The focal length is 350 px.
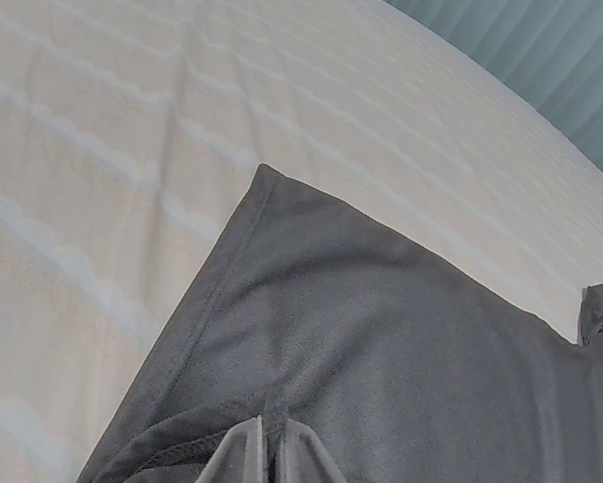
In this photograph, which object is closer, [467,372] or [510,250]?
[467,372]

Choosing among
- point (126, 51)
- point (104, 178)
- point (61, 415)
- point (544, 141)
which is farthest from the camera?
point (544, 141)

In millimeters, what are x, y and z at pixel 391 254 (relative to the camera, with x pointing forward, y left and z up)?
(261, -69, -10)

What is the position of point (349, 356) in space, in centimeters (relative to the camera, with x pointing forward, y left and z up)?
(19.9, -2.9, -6.8)

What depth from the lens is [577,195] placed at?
0.680 metres

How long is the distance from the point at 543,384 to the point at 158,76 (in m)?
0.447

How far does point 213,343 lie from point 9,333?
103 mm

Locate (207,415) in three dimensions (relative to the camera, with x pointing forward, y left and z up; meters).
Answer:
(0.147, 0.043, -0.081)

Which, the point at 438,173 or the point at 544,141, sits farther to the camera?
the point at 544,141

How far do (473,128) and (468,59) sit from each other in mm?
649

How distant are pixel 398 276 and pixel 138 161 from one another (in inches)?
8.04

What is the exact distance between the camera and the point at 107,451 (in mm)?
120

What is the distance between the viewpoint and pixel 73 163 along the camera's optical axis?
0.649ft

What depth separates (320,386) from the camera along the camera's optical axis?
181mm

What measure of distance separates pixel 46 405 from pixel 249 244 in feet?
0.465

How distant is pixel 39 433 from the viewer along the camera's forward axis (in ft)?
0.369

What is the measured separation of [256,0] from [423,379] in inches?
24.23

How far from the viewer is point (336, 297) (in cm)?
22.0

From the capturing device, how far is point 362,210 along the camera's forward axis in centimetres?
29.3

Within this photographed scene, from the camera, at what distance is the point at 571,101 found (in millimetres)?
1289

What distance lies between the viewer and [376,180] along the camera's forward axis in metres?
0.330

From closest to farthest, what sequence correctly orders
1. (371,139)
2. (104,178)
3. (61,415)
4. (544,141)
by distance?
(61,415) < (104,178) < (371,139) < (544,141)

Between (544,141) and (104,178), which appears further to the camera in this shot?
(544,141)
